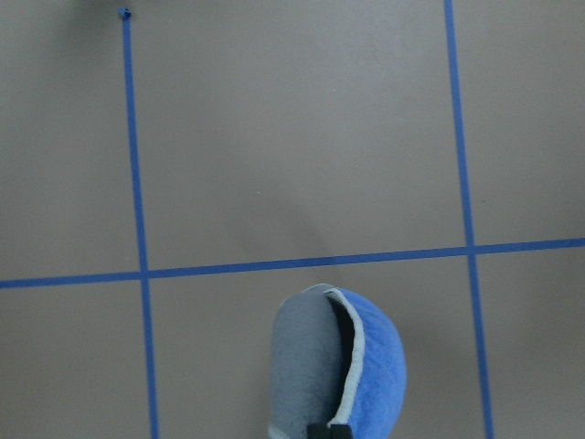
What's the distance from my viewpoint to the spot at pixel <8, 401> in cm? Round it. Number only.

52

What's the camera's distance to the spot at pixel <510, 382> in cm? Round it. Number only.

49

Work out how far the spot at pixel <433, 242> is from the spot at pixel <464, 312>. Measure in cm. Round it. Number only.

9

